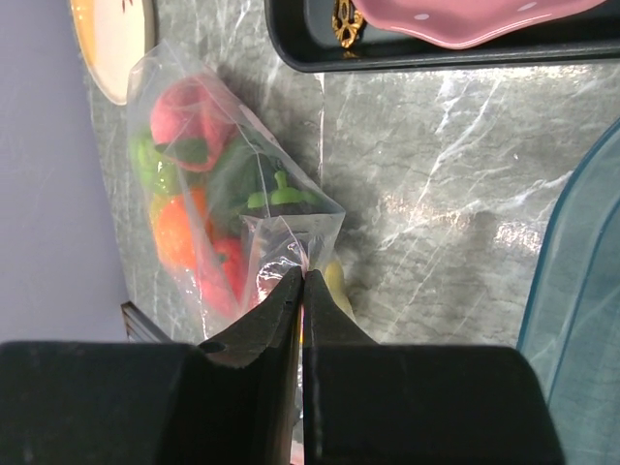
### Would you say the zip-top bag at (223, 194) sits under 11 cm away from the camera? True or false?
false

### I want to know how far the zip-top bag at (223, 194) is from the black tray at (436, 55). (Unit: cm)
16.0 cm

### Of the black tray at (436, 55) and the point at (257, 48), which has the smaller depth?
the black tray at (436, 55)

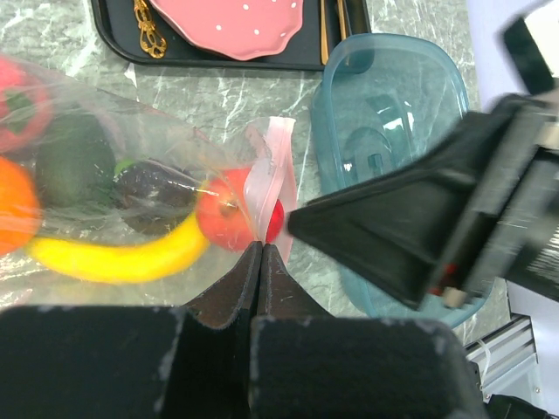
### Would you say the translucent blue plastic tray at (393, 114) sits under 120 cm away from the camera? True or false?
true

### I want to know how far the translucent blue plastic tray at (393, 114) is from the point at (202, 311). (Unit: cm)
50.0 cm

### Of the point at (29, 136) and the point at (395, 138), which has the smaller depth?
the point at (29, 136)

